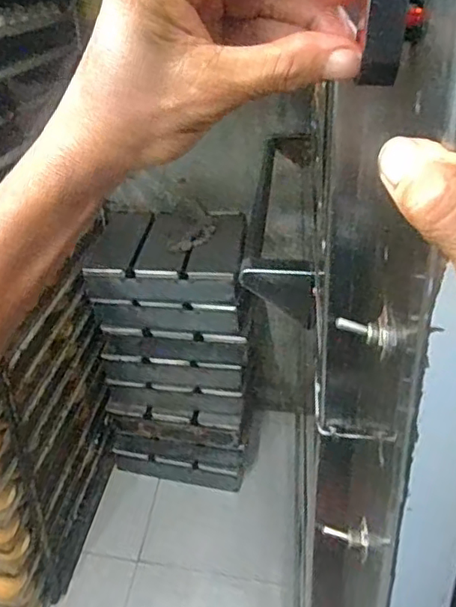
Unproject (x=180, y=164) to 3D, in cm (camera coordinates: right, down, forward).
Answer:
(-13.9, -39.7, 158.0)

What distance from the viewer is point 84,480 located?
1.668m

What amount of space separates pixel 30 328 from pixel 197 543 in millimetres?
786

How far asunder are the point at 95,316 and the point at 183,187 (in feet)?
1.445

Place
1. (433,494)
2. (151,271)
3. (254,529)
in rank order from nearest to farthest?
(433,494), (151,271), (254,529)

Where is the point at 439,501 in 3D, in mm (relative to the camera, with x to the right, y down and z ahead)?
(85, 80, 260)

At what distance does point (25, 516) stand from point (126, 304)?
557 mm

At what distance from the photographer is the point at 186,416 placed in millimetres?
1689

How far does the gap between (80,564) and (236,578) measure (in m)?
0.417

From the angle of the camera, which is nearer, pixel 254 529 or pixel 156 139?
pixel 156 139

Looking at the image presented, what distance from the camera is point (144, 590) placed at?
1536 mm

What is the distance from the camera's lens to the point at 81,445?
162.5 centimetres

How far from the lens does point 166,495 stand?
1.759m

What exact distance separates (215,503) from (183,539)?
144mm

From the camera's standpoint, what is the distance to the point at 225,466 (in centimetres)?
176.1

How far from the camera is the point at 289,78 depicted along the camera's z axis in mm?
219

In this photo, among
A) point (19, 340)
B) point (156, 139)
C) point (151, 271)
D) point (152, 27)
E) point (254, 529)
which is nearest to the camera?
point (152, 27)

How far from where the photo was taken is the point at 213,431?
1691 millimetres

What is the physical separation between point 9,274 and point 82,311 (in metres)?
1.287

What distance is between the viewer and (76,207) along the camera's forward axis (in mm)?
245

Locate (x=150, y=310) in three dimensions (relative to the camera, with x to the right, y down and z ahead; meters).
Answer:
(-0.212, 0.017, 1.522)

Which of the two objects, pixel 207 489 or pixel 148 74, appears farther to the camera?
pixel 207 489

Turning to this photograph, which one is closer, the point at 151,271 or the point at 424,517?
the point at 424,517
